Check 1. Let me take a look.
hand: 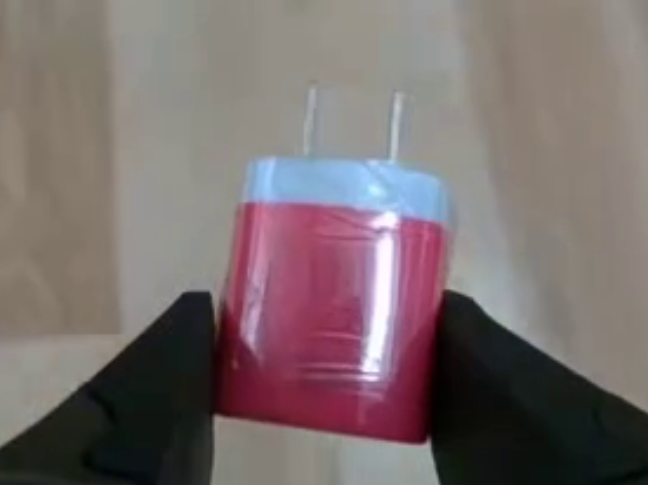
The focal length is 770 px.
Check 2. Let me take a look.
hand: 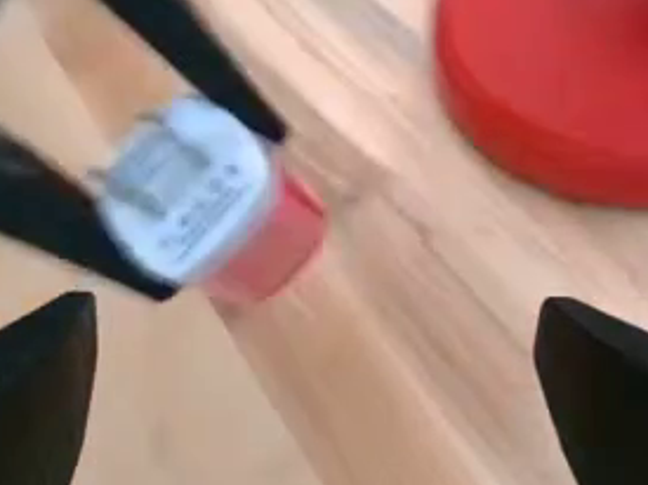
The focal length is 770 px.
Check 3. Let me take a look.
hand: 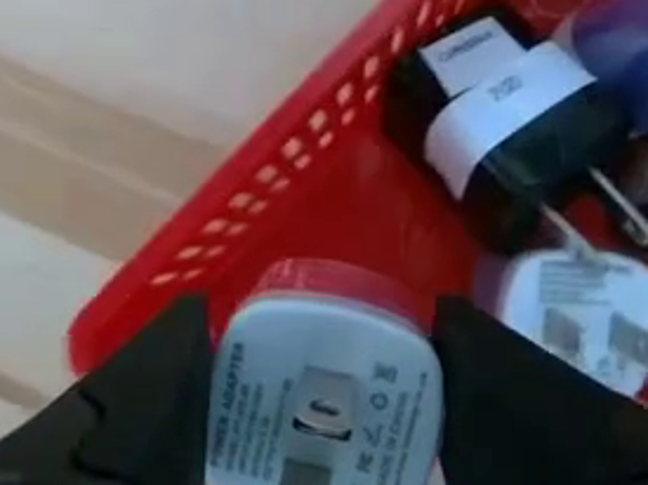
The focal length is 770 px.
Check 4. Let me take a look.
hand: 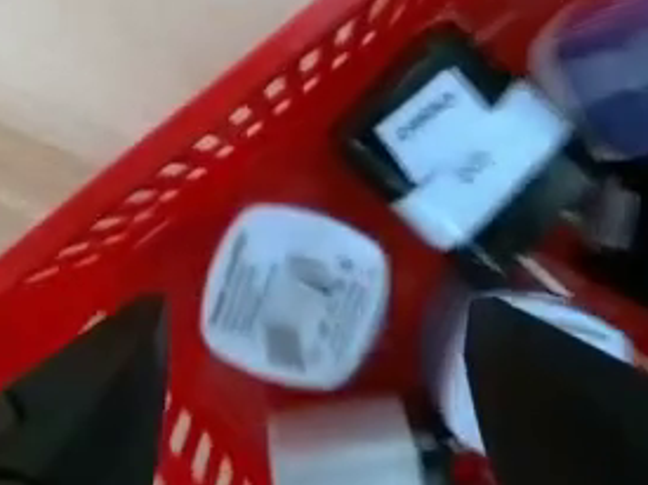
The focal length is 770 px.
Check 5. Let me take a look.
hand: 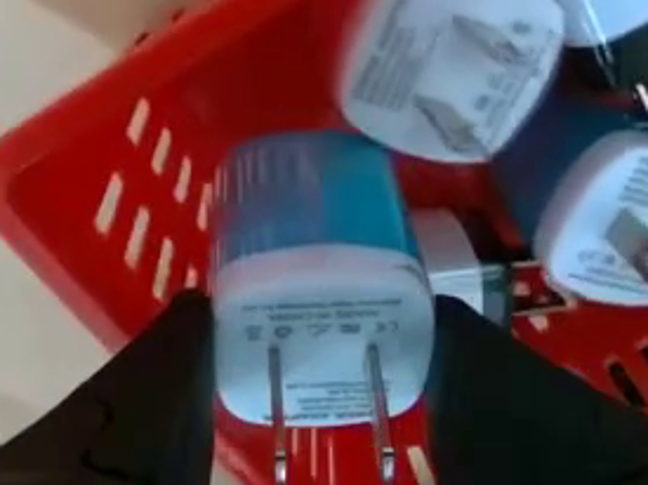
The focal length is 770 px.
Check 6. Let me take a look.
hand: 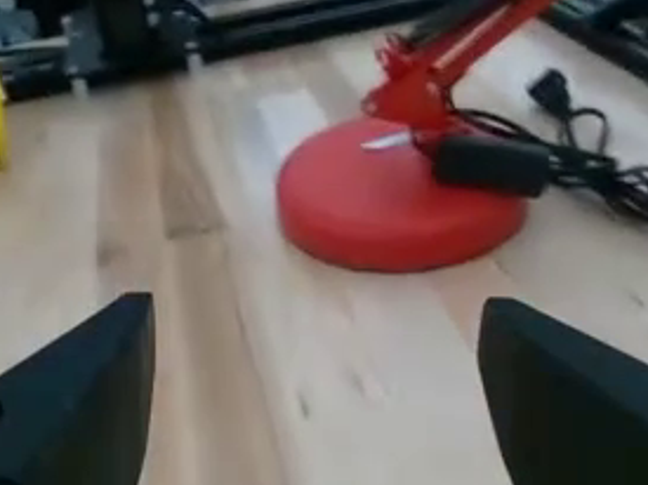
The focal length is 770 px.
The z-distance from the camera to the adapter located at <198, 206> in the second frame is 0.132 m.
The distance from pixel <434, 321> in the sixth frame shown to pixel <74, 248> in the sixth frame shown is 0.228 m.
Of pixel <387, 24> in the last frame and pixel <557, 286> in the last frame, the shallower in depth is pixel <557, 286> in the last frame.
